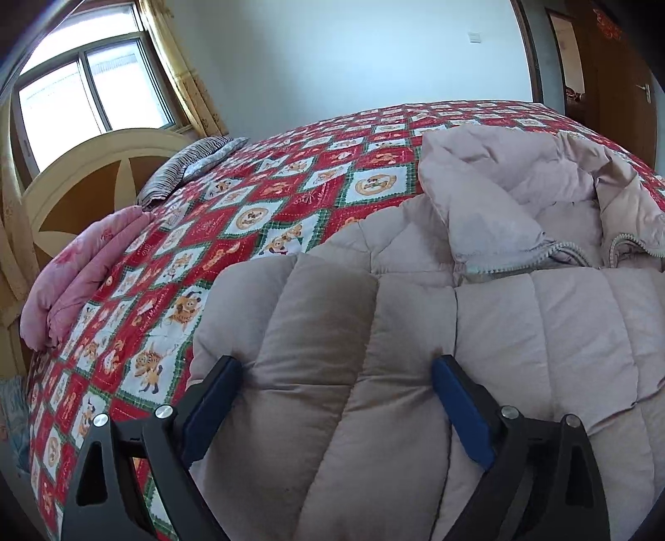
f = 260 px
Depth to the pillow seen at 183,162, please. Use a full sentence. The range from the camera to the pillow seen at 183,162 is 94.8 centimeters.
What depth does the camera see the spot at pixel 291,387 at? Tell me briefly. The depth of the spot at pixel 291,387 is 9.7 centimeters.
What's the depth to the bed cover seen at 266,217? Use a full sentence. Along the camera's viewing axis, the bed cover seen at 266,217 is 33.9 centimeters out.
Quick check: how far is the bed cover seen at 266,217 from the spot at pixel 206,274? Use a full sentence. Measured point to point, the bed cover seen at 266,217 and the spot at pixel 206,274 are 11.8 centimeters apart.
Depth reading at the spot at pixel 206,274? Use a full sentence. From the lens, the spot at pixel 206,274 is about 27.6 centimeters away.
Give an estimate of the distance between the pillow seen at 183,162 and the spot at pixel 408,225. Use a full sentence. A straight line from the pillow seen at 183,162 to the spot at pixel 408,225 would be 121.5 centimeters long.
